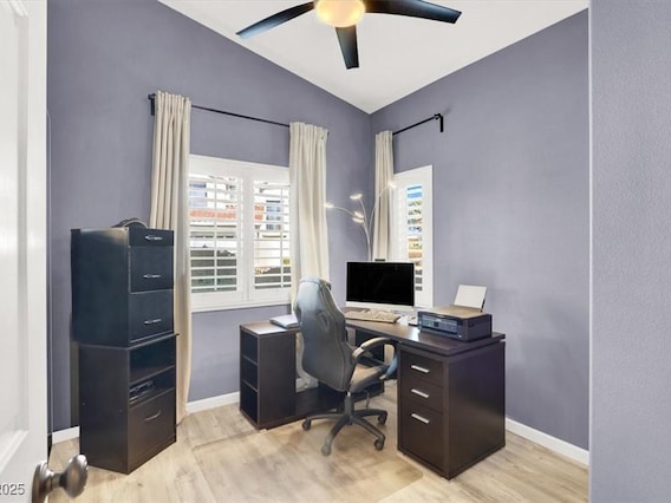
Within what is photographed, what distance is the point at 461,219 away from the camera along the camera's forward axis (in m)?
3.16

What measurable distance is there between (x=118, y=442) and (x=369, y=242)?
265 centimetres

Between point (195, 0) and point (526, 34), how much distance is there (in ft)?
8.12

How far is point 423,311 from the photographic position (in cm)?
255

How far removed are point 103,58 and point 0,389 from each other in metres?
2.98

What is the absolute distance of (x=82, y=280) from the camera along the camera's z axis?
232cm

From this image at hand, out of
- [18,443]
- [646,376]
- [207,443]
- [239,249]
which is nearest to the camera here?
[18,443]

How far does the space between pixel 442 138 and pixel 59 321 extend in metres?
3.32

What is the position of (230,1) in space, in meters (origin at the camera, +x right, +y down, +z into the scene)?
(-0.78, -1.87, 2.75)

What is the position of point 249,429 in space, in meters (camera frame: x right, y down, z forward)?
(-0.65, 1.35, 2.81)

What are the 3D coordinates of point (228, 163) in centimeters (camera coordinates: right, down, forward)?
(-94, -77, 323)

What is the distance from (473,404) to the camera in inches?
89.3

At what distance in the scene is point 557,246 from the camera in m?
2.50

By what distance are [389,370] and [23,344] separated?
226cm

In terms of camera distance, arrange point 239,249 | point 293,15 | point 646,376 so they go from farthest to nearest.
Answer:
point 239,249, point 293,15, point 646,376

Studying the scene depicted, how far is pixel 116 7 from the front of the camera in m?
2.76

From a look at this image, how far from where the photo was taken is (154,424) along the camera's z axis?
2.41 metres

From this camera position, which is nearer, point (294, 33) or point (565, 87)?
point (565, 87)

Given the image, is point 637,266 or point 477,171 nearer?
point 637,266

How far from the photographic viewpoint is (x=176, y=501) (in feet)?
6.58

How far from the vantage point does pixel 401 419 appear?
2429 millimetres

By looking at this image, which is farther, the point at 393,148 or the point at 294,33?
the point at 393,148

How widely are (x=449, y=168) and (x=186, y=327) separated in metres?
2.59
